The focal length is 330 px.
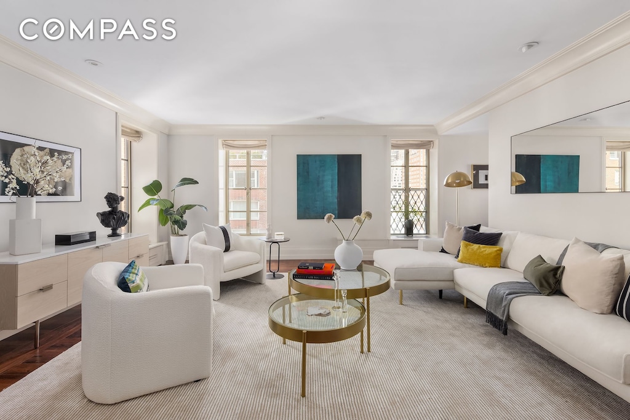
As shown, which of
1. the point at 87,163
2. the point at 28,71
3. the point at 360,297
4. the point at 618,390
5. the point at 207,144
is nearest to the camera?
the point at 618,390

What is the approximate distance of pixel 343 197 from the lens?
232 inches

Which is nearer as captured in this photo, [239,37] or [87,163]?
[239,37]

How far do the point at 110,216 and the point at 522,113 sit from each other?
4.69m

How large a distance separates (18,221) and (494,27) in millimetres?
3885

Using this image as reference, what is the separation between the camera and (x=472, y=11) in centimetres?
224

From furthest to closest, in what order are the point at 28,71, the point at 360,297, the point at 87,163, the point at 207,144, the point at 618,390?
the point at 207,144, the point at 87,163, the point at 28,71, the point at 360,297, the point at 618,390

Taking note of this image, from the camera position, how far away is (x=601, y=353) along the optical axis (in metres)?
1.64

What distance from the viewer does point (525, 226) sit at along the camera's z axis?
142 inches

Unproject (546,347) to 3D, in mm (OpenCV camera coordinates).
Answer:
(1449, 860, 2074)

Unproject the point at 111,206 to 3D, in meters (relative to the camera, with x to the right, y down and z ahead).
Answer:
(-2.30, -0.03, 3.74)

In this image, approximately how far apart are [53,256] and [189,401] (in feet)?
5.71

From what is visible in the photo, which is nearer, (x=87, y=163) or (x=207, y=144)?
(x=87, y=163)

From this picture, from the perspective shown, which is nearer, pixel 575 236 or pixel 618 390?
pixel 618 390

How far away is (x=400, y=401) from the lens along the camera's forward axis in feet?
5.90

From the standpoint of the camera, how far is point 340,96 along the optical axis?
162 inches

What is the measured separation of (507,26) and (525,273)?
1920mm

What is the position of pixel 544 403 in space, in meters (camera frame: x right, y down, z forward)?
(1.23, 1.04, 1.78)

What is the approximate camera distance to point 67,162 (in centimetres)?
315

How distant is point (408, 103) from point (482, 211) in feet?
9.01

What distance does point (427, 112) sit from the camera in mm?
4906

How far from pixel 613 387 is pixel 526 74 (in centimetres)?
290

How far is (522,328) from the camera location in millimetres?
2309
